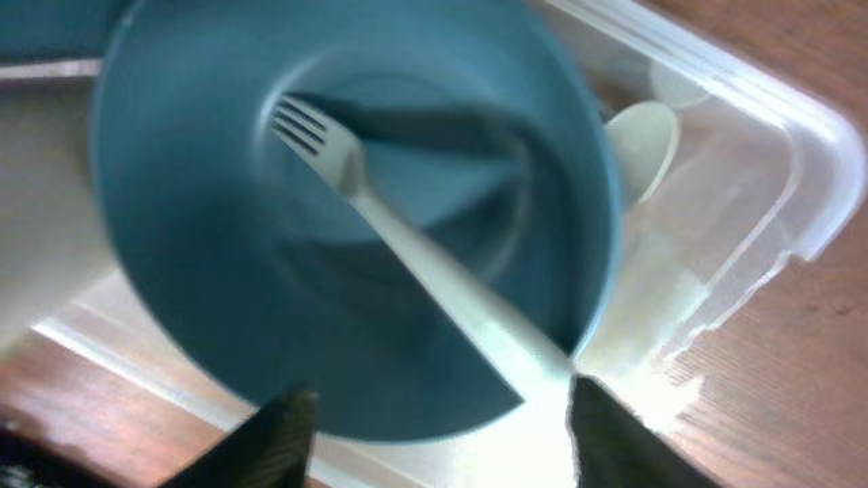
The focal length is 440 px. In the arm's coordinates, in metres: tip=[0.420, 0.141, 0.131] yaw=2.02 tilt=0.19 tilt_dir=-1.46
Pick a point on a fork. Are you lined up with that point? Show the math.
Fork: at (422, 247)
Spot straight below the gripper: (461, 286)
Gap right in the image ≈ -0.016 m
Gap up in the image ≈ 0.009 m
Image right, in the arm's axes = (cos(yaw), sin(yaw)) = (cos(2.02), sin(2.02)) = (-0.434, 0.901)
Image up, in the arm's axes = (-sin(yaw), cos(yaw)) = (-0.901, -0.434)
Move = gap right × image right + gap up × image up = -0.016 × (-0.434, 0.901) + 0.009 × (-0.901, -0.434) = (-0.001, -0.018) m
Goal = tip + move = (0.420, 0.141) + (-0.001, -0.018) = (0.419, 0.123) m
Length of the move = √((-0.001)² + (-0.018)²) = 0.018 m
Lined up (within 0.02 m)? 0.018 < 0.02, so yes
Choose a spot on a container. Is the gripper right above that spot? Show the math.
Container: at (773, 161)
Spot straight below the gripper: (461, 286)
Gap right in the image ≈ 0.124 m
Gap up in the image ≈ 0.034 m
Image right, in the arm's axes = (cos(yaw), sin(yaw)) = (cos(2.02), sin(2.02)) = (-0.434, 0.901)
Image up, in the arm's axes = (-sin(yaw), cos(yaw)) = (-0.901, -0.434)
Move = gap right × image right + gap up × image up = 0.124 × (-0.434, 0.901) + 0.034 × (-0.901, -0.434) = (-0.084, 0.097) m
Goal = tip + move = (0.420, 0.141) + (-0.084, 0.097) = (0.336, 0.238) m
Length of the move = √((-0.084)² + 0.097²) = 0.128 m
Lined up (within 0.02 m)? 0.128 ≥ 0.02, so no
